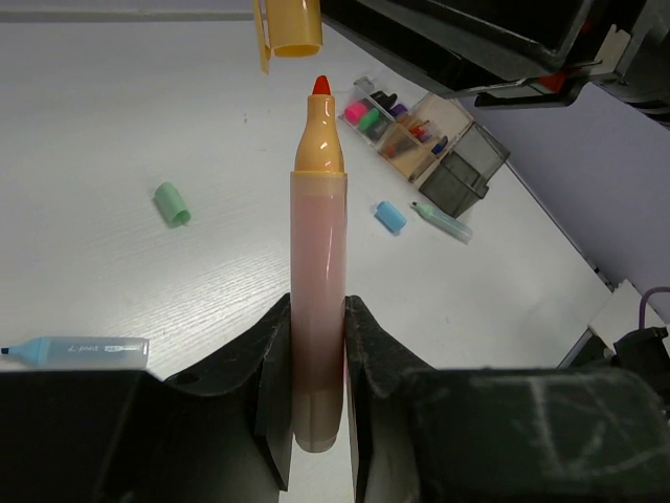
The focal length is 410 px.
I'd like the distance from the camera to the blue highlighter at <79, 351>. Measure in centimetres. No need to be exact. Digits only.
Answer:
32
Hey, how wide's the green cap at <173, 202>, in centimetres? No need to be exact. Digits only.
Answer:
3
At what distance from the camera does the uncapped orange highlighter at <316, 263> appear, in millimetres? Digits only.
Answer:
104
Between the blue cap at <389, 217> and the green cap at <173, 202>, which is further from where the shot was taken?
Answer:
blue cap
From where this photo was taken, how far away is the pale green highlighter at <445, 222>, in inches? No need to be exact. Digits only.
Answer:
24
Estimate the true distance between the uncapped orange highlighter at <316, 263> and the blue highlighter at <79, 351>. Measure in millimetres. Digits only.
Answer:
305
